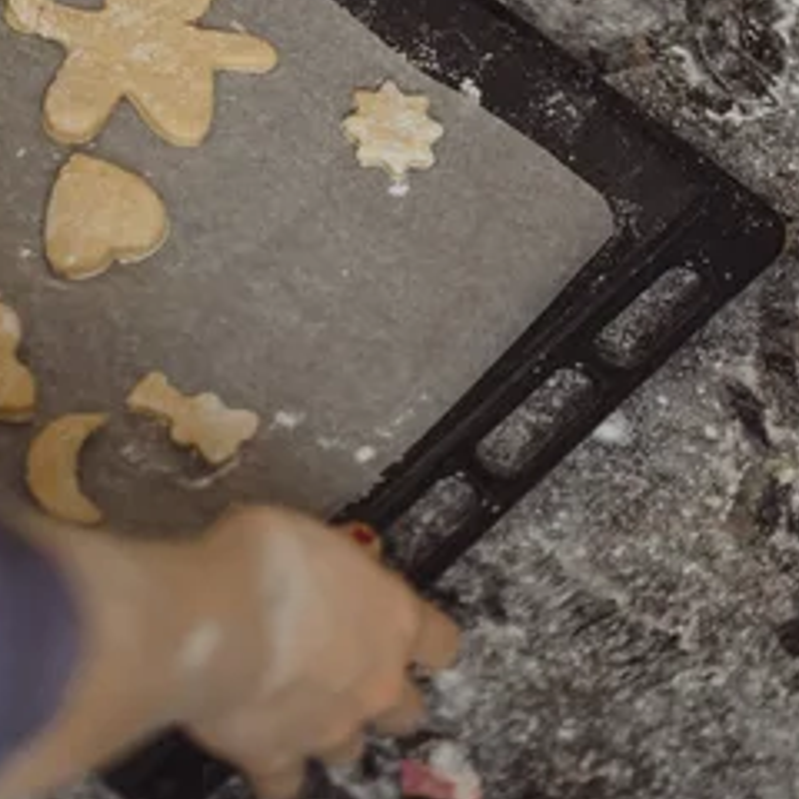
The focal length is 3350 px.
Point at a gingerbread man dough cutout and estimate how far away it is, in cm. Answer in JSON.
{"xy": [141, 44], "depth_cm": 145.5}
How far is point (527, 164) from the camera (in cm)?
144.8
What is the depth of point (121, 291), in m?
1.399
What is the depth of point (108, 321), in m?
1.392
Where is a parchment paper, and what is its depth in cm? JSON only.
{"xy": [241, 204], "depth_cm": 142.5}
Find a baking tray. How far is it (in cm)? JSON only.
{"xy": [437, 34], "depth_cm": 149.7}
